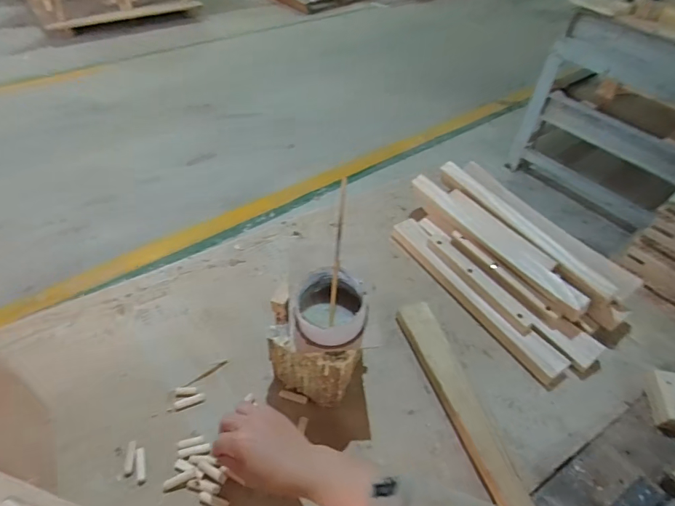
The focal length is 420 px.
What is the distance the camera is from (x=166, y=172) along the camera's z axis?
2.506m

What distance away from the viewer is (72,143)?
93.28 inches

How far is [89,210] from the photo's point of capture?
7.165 feet

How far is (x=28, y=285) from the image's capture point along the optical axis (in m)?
1.692

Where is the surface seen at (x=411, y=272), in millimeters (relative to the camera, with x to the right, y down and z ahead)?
(136, 37, 775)

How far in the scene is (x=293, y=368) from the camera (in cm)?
55.5

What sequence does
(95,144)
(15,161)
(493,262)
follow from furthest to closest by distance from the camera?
(95,144) > (15,161) > (493,262)

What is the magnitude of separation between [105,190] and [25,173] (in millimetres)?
380

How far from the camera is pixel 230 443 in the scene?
44.2cm

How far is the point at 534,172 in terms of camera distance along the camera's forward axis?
7.849 ft

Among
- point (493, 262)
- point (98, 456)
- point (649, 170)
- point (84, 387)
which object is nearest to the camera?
point (98, 456)

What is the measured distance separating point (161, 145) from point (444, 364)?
233.6 cm

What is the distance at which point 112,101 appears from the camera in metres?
2.471

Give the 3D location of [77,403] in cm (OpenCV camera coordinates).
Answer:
(-36.3, 21.0, 58.5)

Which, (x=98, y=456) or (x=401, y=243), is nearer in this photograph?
(x=98, y=456)

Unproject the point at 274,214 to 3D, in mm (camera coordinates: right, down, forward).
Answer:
(-313, -190, 2088)

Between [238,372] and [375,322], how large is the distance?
0.228 m

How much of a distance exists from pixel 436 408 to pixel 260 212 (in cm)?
166.6

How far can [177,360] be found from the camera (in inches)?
25.32

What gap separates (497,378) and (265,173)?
215.2cm

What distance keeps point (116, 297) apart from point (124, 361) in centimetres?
13.3

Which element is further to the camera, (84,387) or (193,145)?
(193,145)

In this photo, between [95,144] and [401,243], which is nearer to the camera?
[401,243]
